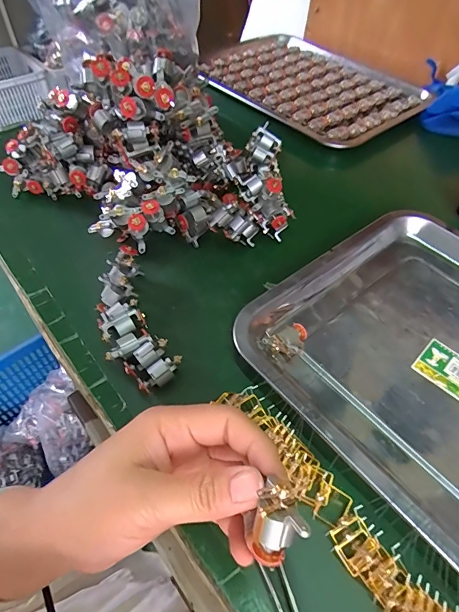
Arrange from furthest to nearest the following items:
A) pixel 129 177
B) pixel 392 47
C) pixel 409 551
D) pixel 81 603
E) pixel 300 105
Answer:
pixel 392 47, pixel 300 105, pixel 81 603, pixel 129 177, pixel 409 551

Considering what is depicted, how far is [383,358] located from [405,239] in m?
0.148

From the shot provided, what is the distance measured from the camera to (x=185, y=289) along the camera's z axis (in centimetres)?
35.1

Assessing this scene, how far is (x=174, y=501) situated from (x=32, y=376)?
94.9cm

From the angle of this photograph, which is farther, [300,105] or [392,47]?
[392,47]

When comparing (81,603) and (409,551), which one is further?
(81,603)

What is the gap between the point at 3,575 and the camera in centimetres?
19.0

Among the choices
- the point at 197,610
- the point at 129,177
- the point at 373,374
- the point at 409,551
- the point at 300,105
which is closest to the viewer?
the point at 409,551

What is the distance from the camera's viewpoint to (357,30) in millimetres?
679

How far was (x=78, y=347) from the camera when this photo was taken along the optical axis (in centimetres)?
30.7

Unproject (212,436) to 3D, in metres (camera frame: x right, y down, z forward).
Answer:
(-0.008, 0.063, 0.188)

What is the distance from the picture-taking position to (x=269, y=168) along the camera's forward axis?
42.2 centimetres

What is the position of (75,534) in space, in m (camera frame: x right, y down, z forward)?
(-0.066, 0.099, 0.167)

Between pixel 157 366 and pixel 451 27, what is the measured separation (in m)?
0.654

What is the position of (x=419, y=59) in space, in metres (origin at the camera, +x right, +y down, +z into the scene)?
(0.308, -0.400, 0.628)

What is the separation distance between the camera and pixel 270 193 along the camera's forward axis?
35.0 cm

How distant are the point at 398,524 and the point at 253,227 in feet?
0.871

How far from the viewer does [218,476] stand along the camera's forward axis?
17.1 centimetres

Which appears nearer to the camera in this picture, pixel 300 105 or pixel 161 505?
pixel 161 505

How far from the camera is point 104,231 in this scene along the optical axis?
36.2cm

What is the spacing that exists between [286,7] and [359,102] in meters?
0.525

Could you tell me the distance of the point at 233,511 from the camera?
16.6 cm

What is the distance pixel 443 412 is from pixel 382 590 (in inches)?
5.10
